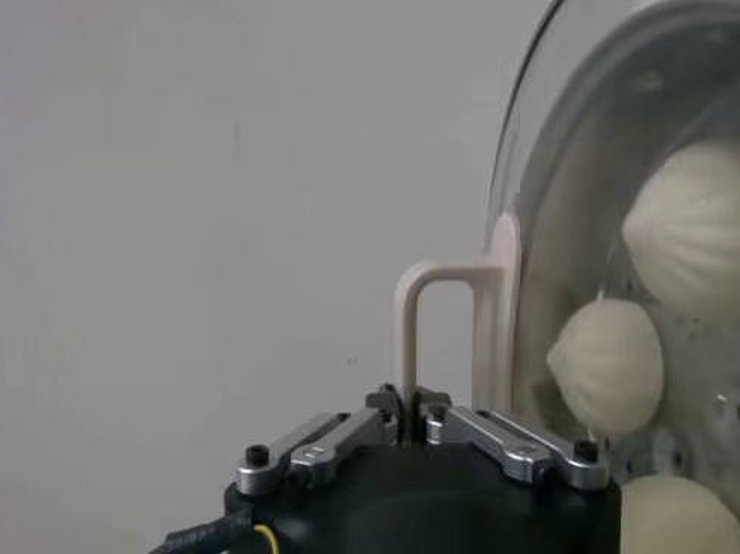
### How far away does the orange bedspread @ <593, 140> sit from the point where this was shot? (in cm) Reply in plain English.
I can't tell, because I don't see any orange bedspread.

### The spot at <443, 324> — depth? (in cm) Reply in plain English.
Around 52.9 cm.

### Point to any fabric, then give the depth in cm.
I don't see any fabric in this image.

